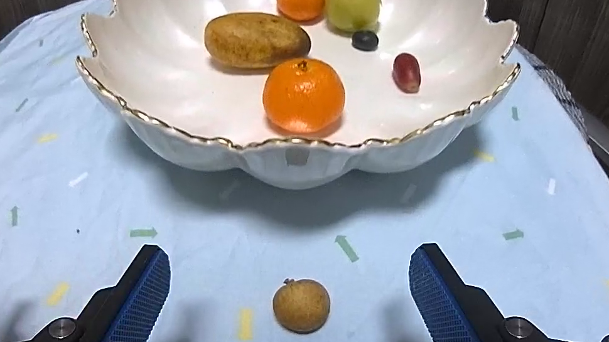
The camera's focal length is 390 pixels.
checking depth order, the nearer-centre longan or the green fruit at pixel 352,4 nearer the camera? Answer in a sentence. The closer one is the nearer-centre longan.
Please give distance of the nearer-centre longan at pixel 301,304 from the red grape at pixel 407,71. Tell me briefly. Around 177 mm, point to point.
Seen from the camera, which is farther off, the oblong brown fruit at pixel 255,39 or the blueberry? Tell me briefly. Probably the blueberry.
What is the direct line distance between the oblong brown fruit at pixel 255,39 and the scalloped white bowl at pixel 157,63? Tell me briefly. About 78 mm apart.
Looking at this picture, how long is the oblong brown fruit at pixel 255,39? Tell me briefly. 75 mm or so.
